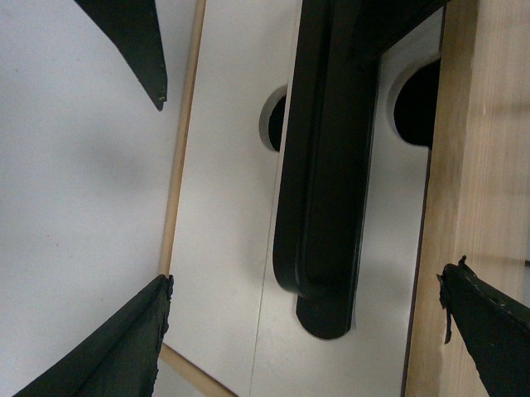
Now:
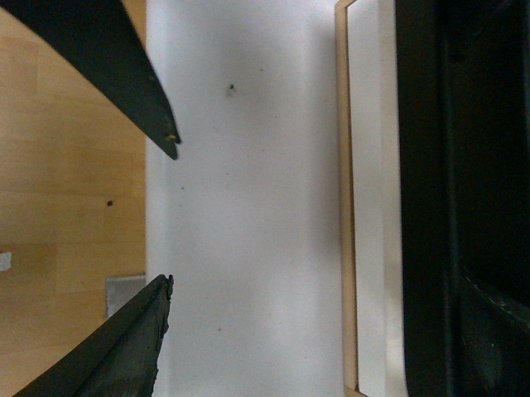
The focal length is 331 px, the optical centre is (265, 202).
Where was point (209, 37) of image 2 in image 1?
out of view
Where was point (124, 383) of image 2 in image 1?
on the gripper
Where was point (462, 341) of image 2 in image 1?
on the gripper
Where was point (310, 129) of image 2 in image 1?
hidden
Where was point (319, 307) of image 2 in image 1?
[127, 245]
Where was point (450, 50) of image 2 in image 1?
moved
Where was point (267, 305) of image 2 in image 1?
[54, 232]
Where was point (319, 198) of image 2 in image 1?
[147, 130]
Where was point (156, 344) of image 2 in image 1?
on the gripper
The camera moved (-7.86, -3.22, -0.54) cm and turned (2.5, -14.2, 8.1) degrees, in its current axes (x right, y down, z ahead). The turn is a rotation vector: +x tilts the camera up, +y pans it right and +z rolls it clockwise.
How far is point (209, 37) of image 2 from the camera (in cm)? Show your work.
Same point in image 1: out of view, so can't triangulate
Depth ≈ 24.2 cm
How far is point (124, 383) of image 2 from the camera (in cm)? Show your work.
Same point in image 1: it moves with the camera, so can't triangulate
Depth ≈ 7.5 cm
